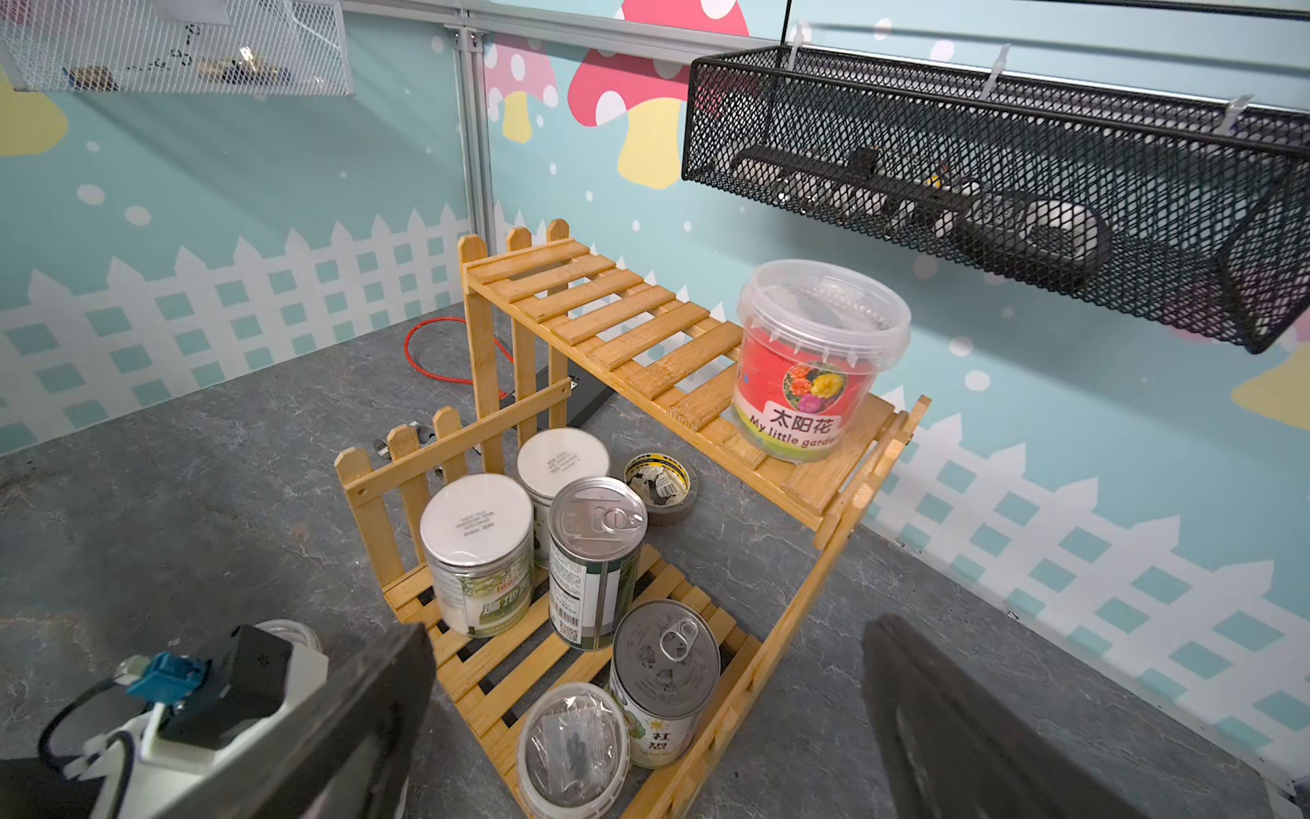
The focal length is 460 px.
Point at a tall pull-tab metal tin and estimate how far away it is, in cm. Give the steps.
Position in the image: (598, 510)
Opposite edges: (597, 476), (597, 648)
Size in the image = 648 - 476 = 172 px
Real size ≈ 13.7 cm
Distance = focal length * real size / size in the image = 460 * 13.7 / 172 = 36.6 cm
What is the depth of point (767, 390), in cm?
20.0
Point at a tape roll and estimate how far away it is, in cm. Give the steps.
Position in the image: (662, 479)
Opposite edges: (645, 452), (685, 519)
Size in the image = sqrt((685 - 645)^2 + (519 - 452)^2) = 78 px
Real size ≈ 10.0 cm
Distance = focal length * real size / size in the image = 460 * 10.0 / 78 = 59.0 cm
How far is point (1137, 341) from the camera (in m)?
0.394
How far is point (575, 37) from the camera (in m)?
0.583
